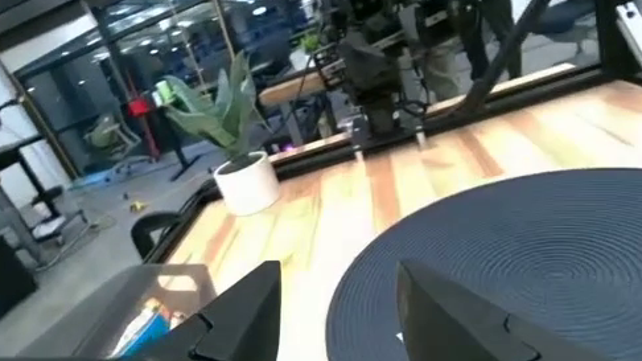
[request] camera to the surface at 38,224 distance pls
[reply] Depth: 407.4 centimeters.
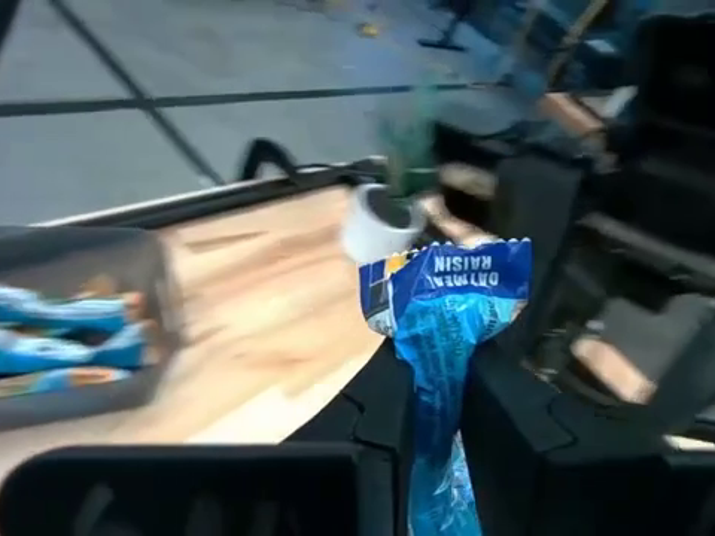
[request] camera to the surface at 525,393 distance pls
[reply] Depth: 7.2 centimeters.
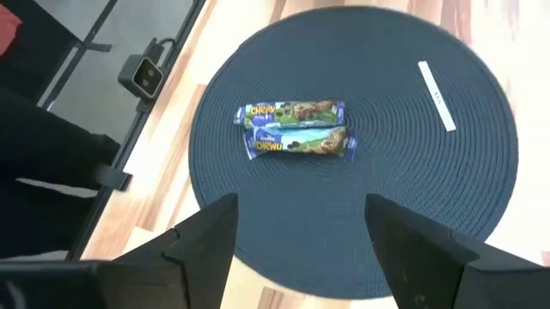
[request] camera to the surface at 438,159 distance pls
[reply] Depth: 30.1 centimeters.
